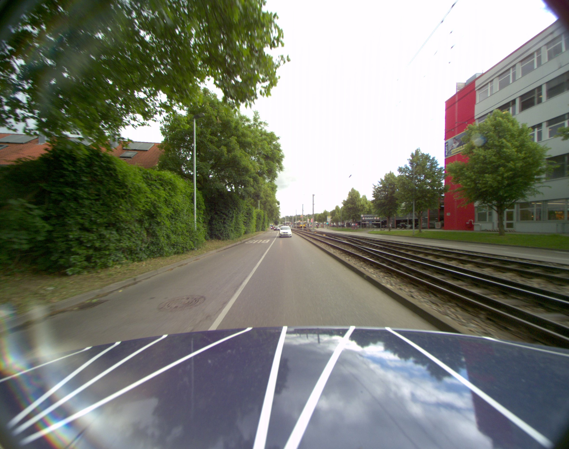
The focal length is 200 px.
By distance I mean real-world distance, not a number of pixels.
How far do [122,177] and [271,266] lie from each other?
237 inches

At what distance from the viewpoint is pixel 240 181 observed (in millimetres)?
15661

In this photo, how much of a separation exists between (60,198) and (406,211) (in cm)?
3722

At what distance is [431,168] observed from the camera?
3015 centimetres

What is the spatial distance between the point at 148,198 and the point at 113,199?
1505 millimetres

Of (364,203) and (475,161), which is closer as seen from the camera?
(475,161)

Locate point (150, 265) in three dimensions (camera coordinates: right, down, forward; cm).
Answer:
(-531, 153, 787)

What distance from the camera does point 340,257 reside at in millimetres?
9307

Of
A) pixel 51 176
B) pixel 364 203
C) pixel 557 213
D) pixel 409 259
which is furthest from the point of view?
pixel 364 203

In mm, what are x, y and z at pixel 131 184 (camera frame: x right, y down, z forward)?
(-5174, -1425, 6699)

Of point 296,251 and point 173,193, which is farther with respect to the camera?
point 296,251

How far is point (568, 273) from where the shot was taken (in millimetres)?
5807

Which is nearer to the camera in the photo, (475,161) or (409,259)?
(409,259)

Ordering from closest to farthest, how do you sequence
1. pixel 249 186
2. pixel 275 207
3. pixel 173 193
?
pixel 173 193, pixel 249 186, pixel 275 207

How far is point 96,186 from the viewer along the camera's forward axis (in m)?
6.30

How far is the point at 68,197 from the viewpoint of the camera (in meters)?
5.72

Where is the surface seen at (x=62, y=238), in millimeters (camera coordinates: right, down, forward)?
(-6376, 330, 5711)

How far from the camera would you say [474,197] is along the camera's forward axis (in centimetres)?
2092

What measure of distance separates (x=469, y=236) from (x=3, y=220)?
33.0 meters

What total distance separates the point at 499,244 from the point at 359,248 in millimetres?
15246

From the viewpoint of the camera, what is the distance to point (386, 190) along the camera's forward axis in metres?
38.7

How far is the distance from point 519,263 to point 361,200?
5263cm

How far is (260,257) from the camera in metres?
10.6
